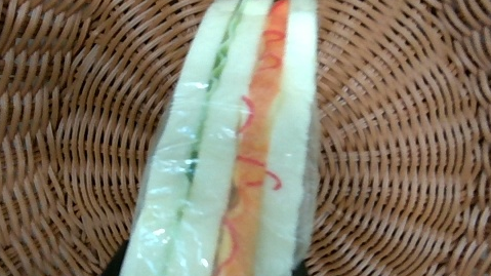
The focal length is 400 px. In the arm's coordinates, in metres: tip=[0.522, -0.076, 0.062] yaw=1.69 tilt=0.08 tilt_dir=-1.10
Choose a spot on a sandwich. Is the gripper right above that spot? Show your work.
Sandwich: at (239, 178)
Where the gripper would land: (212, 258)
Offset right in the image: about 0.013 m
Offset up in the image: about 0.043 m
Image right, in the arm's axes = (cos(yaw), sin(yaw)) = (cos(1.69), sin(1.69)) = (-0.119, 0.993)
Image up, in the arm's axes = (-sin(yaw), cos(yaw)) = (-0.993, -0.119)
Move = offset right * image right + offset up * image up = 0.013 * (-0.119, 0.993) + 0.043 * (-0.993, -0.119) = (-0.044, 0.008) m
Target = tip + move = (0.522, -0.076) + (-0.044, 0.008) = (0.478, -0.068) m
Distance to move = sqrt((-0.044)^2 + 0.008^2) = 0.045 m
Lined up (within 0.02 m)? 0.045 >= 0.02, so no
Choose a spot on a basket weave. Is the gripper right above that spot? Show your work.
Basket weave: at (423, 136)
Where the gripper would land: (212, 258)
Offset right in the image: about 0.100 m
Offset up in the image: about 0.042 m
Image right, in the arm's axes = (cos(yaw), sin(yaw)) = (cos(1.69), sin(1.69)) = (-0.119, 0.993)
Image up, in the arm's axes = (-sin(yaw), cos(yaw)) = (-0.993, -0.119)
Move = offset right * image right + offset up * image up = 0.100 * (-0.119, 0.993) + 0.042 * (-0.993, -0.119) = (-0.054, 0.094) m
Target = tip + move = (0.522, -0.076) + (-0.054, 0.094) = (0.468, 0.018) m
Distance to move = sqrt((-0.054)^2 + 0.094^2) = 0.108 m
Lined up (within 0.02 m)? 0.108 >= 0.02, so no
